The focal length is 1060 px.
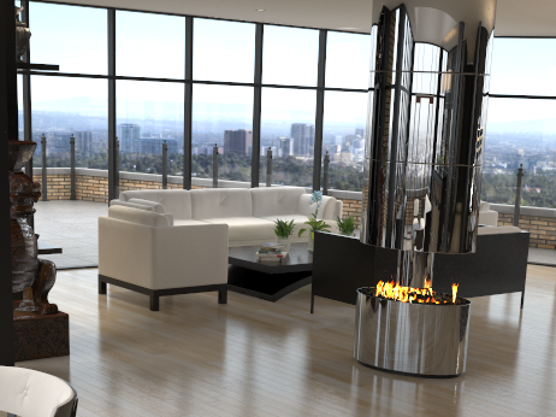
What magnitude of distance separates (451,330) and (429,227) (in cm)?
74

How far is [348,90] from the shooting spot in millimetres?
13903

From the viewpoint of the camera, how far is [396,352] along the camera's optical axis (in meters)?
7.46

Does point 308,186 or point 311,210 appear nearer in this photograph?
point 311,210

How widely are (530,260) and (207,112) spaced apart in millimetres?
4438

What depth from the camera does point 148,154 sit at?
12.2 m

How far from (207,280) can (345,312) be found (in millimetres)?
1308

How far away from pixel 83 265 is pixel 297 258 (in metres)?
2.62

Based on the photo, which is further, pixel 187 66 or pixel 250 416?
pixel 187 66

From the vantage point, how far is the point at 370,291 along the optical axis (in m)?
7.81

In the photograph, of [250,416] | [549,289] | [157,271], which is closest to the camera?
[250,416]

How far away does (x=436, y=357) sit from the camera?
24.2 feet

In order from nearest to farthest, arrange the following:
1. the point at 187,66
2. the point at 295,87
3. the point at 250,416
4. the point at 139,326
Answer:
the point at 250,416 < the point at 139,326 < the point at 187,66 < the point at 295,87

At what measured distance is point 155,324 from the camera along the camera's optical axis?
8.91 m

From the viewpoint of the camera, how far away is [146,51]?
1209cm

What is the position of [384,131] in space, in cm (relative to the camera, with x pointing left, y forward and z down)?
(-73, 746, -51)

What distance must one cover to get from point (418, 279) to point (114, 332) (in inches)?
102

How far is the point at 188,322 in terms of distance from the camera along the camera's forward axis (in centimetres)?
906

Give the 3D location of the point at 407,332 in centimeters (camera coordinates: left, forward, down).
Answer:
(-91, 742, 86)

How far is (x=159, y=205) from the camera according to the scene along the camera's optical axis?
1124 cm

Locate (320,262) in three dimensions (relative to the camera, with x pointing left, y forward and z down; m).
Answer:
(-0.38, 9.54, 0.48)

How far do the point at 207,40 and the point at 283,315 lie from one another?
4.23 metres
